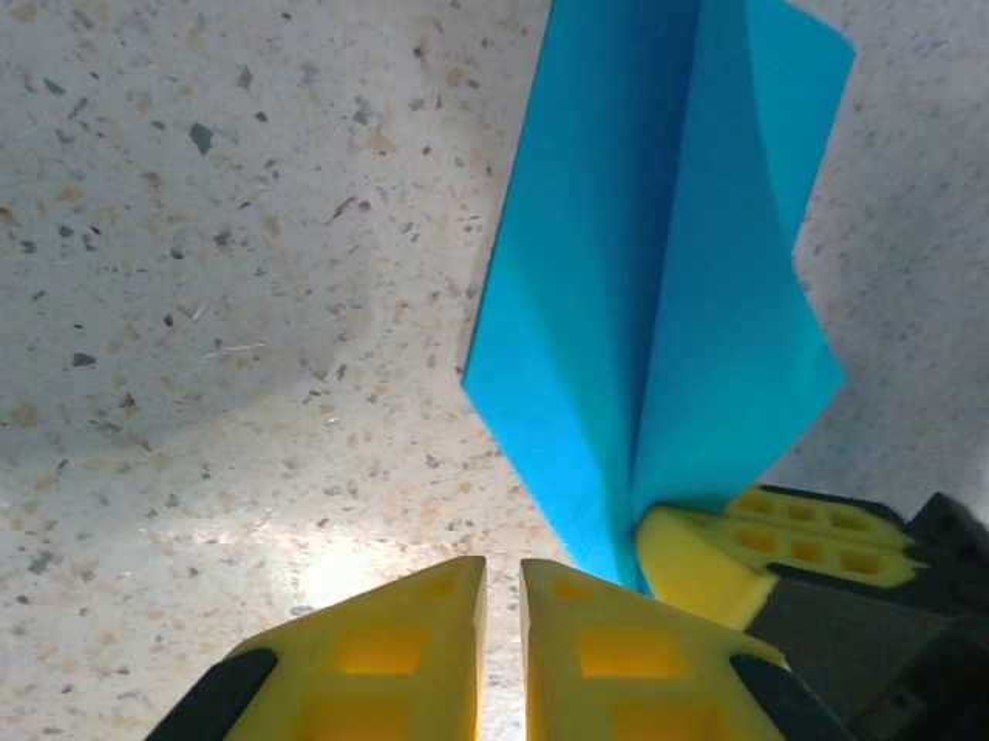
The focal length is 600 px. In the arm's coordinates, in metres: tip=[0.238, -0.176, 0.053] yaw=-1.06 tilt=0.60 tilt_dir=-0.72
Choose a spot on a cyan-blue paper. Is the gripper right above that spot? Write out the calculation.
Cyan-blue paper: pixel (651, 362)
Spot straight below the gripper: (393, 481)
Error right in the picture: about 0.068 m
Error up in the picture: about 0.018 m
Picture right, in the arm's axes = (cos(yaw), sin(yaw)) = (cos(-1.06), sin(-1.06)) = (0.489, -0.872)
Picture up, in the arm's axes = (-sin(yaw), cos(yaw)) = (0.872, 0.489)
Move = error right * picture right + error up * picture up = 0.068 * (0.489, -0.872) + 0.018 * (0.872, 0.489) = (0.049, -0.050) m
Goal = tip + move = (0.238, -0.176) + (0.049, -0.050) = (0.287, -0.226) m
Length of the move = sqrt(0.049^2 + (-0.050)^2) = 0.070 m
Lined up (within 0.02 m)? 0.070 >= 0.02, so no
